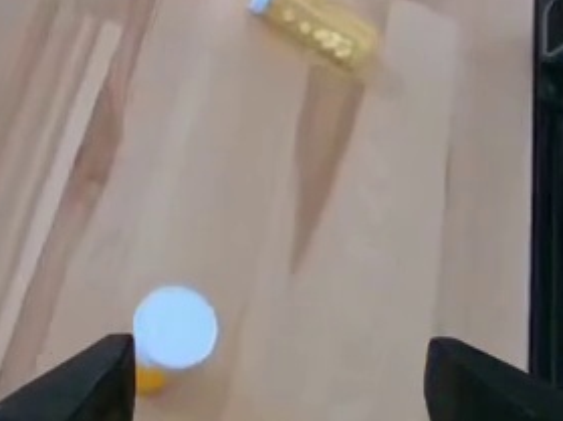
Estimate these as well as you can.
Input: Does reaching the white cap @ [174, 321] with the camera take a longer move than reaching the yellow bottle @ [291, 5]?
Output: no
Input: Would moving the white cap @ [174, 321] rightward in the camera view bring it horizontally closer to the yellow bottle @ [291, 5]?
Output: yes
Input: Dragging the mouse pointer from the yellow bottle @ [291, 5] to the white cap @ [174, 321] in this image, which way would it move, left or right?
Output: left
